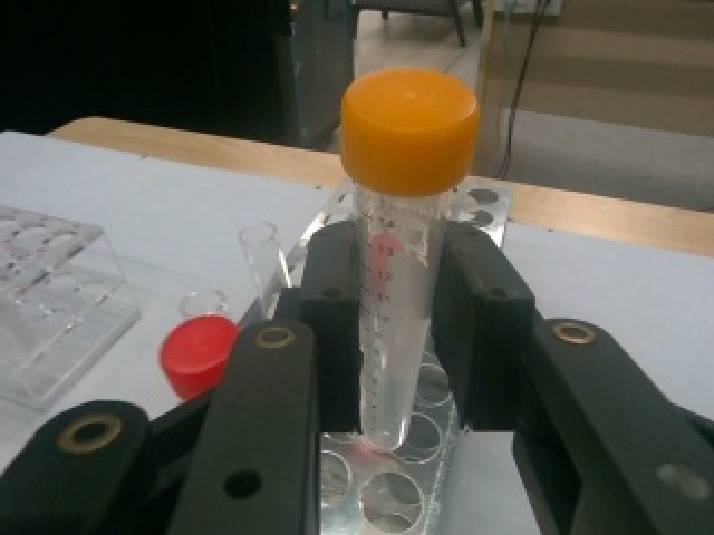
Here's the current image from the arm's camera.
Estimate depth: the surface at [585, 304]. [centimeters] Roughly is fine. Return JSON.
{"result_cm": 32}
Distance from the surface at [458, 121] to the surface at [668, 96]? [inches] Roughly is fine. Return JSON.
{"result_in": 59}
